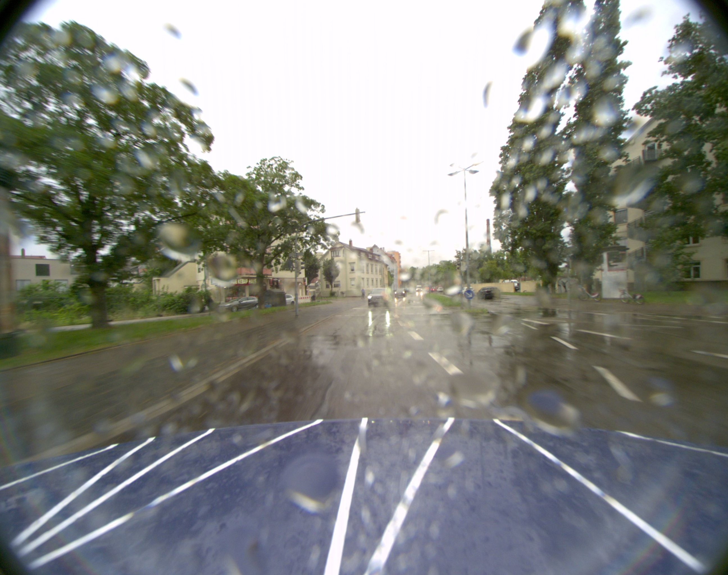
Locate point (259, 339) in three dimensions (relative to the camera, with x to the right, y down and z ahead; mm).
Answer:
(-3600, 1640, 8644)

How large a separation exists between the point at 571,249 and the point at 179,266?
4647 cm

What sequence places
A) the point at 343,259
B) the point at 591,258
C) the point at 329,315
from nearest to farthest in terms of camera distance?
the point at 329,315
the point at 591,258
the point at 343,259

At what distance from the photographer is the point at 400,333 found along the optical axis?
375 inches

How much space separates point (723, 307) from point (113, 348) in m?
27.0

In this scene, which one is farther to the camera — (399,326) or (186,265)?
(186,265)

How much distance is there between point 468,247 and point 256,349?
243 ft

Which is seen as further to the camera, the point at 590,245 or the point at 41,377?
the point at 590,245

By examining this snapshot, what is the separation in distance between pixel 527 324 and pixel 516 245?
2030cm

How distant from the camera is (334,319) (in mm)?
13819

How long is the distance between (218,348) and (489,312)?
15067 millimetres

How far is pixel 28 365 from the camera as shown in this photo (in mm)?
5519

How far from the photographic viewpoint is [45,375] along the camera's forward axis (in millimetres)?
5084

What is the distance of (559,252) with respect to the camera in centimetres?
2529

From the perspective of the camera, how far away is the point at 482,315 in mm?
14431

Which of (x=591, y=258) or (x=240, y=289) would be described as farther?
(x=240, y=289)

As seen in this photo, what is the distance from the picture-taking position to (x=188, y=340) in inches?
332

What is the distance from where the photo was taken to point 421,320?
13.2 m

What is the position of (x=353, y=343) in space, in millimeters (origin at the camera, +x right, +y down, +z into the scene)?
(-357, 1602, 7720)

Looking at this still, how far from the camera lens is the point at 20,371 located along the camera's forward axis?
516 cm

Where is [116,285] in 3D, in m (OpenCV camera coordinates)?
(-10.73, -0.19, 11.02)

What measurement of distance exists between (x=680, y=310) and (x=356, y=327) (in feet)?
58.3

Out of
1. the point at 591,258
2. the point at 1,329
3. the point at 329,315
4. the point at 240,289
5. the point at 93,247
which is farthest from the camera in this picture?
the point at 240,289
